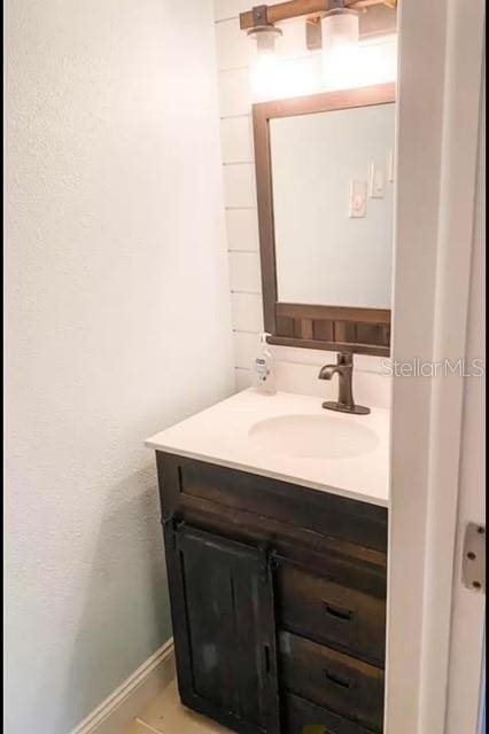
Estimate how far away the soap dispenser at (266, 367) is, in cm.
195.3
